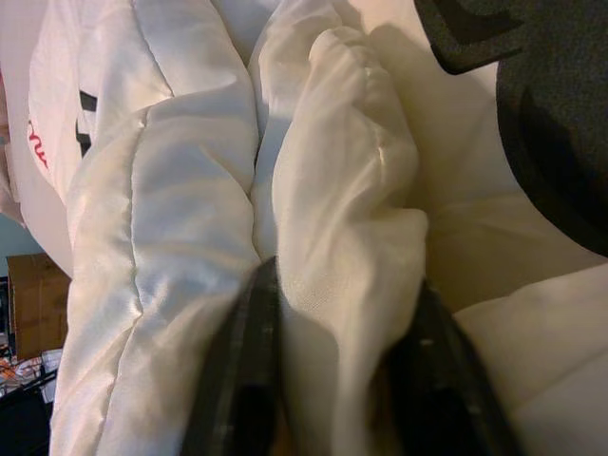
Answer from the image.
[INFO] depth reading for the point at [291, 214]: 77 millimetres
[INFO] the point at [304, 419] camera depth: 66 millimetres
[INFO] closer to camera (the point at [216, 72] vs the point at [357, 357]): the point at [357, 357]
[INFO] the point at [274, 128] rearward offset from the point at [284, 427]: 63 millimetres
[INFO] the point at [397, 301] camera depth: 65 millimetres
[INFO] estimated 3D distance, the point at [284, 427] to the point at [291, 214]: 38 millimetres
